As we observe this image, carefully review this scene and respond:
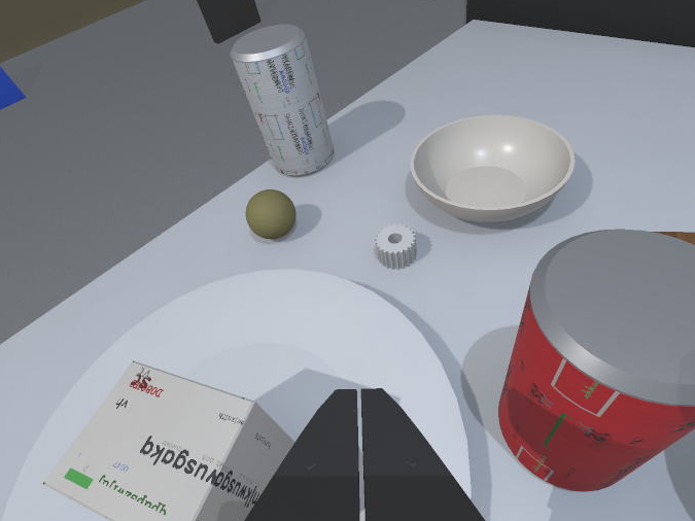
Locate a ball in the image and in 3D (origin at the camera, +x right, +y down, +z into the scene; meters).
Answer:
(271,214), at (-0.062, -0.037, 0.322)

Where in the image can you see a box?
(172, 458)

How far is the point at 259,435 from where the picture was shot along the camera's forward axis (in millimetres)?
165

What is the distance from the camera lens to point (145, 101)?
2.239 m

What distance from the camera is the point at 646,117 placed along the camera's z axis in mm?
364

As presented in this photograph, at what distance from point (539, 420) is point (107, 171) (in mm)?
2064

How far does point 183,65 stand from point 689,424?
2923 millimetres

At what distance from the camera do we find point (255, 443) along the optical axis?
16.3 centimetres

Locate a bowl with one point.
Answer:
[491, 167]

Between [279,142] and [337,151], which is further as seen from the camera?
[337,151]

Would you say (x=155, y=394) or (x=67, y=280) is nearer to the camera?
(x=155, y=394)

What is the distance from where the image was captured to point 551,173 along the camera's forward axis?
0.315 metres

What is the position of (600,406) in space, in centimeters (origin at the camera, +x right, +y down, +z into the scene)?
(7.8, 4.5, 12.0)

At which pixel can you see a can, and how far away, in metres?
(614, 356), 0.112 metres

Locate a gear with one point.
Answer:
(396,251)

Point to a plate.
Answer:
(257, 358)

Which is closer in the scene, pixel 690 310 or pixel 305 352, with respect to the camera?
pixel 690 310

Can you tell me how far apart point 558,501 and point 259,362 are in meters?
0.188

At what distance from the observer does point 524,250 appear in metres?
0.293

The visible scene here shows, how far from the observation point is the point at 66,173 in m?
1.862

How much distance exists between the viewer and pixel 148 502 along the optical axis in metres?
0.140

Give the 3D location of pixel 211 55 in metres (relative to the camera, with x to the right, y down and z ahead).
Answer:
(-0.858, -1.299, 2.523)

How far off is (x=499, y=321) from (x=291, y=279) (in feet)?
0.491
